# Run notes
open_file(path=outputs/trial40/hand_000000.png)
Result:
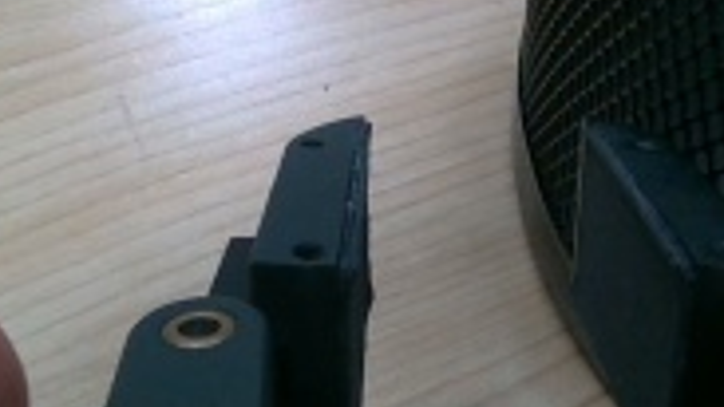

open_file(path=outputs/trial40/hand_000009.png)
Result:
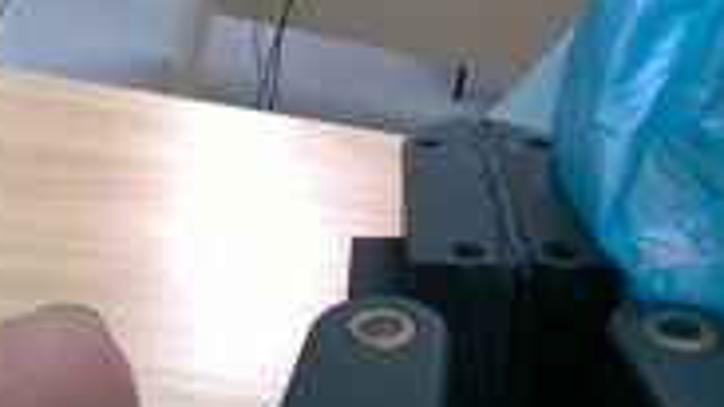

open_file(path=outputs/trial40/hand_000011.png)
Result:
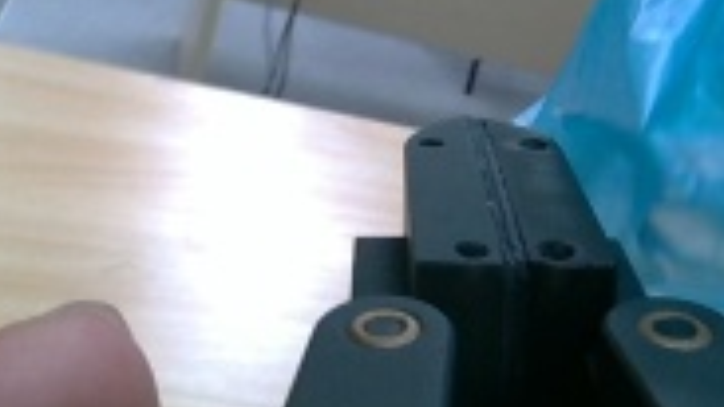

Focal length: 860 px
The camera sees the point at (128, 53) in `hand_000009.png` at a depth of 211.4 centimeters.
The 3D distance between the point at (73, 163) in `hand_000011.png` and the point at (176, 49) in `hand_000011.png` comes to 172.7 centimeters.
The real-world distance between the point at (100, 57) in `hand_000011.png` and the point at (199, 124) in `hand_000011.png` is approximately 153.7 centimeters.
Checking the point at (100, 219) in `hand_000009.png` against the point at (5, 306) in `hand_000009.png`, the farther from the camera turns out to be the point at (100, 219) in `hand_000009.png`.
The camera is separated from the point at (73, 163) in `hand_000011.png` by 40.6 centimeters.
